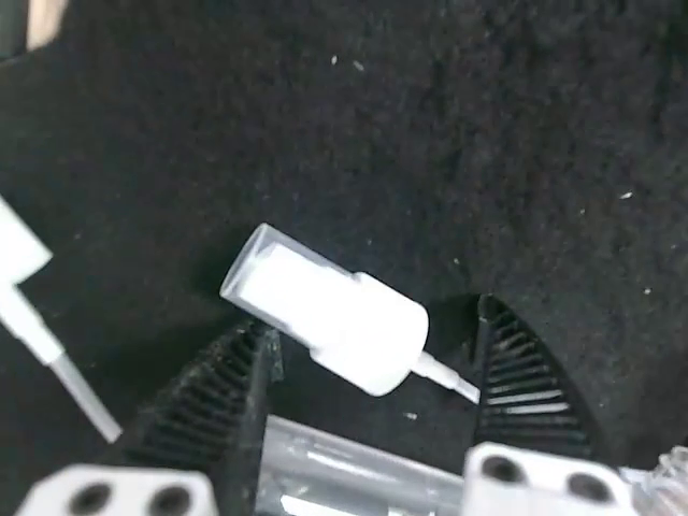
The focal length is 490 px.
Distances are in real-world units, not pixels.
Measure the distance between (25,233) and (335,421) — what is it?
8.8cm

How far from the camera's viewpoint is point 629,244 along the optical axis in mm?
125

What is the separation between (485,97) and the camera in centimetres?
10.7

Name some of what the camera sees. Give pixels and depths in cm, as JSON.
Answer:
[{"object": "table", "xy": [538, 129], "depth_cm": 11.1}]

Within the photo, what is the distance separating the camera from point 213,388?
0.099 meters

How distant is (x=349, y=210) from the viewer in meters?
0.113

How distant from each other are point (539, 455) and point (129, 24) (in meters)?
0.107

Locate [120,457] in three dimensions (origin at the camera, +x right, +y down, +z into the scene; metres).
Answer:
(-0.036, 0.034, 0.081)

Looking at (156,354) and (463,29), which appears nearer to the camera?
(463,29)

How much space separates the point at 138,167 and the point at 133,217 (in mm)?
12

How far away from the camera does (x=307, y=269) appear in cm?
10.9

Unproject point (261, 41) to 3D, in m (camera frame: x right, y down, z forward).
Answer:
(-0.015, -0.042, 0.098)

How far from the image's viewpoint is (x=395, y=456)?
0.465 feet

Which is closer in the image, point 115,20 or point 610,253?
point 115,20

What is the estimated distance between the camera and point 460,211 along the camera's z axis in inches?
4.59

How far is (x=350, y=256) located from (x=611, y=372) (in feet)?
0.280

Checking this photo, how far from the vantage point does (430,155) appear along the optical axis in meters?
0.111
